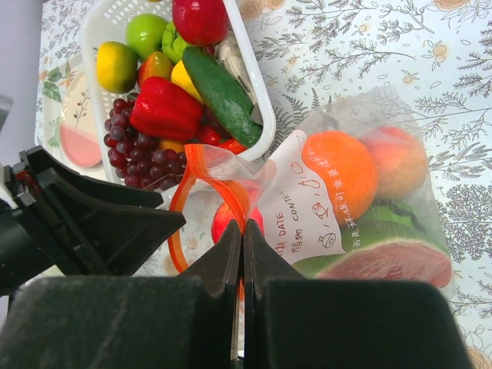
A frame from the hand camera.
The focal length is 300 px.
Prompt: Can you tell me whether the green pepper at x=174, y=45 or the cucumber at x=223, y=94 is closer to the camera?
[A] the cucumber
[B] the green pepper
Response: A

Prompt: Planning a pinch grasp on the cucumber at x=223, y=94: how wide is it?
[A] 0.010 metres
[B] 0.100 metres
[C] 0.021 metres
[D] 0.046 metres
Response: D

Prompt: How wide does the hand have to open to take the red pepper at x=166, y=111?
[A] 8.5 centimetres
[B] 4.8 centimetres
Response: A

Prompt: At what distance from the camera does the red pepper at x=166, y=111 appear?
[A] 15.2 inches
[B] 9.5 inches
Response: A

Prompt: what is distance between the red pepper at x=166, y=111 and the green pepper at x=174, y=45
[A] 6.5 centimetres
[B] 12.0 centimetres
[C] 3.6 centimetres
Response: B

